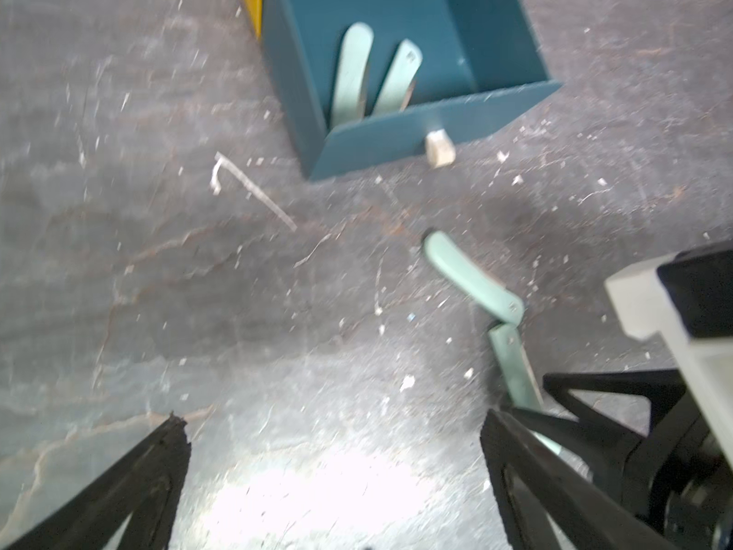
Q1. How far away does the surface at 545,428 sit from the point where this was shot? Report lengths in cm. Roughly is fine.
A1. Estimated at 20 cm.

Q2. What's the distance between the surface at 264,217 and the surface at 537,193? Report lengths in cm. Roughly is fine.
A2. 25 cm

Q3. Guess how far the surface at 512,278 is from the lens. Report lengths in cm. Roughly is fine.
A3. It's roughly 27 cm from the lens.

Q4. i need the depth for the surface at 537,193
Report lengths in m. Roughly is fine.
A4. Somewhere near 0.30 m.

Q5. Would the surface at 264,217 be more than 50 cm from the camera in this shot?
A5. No

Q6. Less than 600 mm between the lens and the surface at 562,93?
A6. Yes

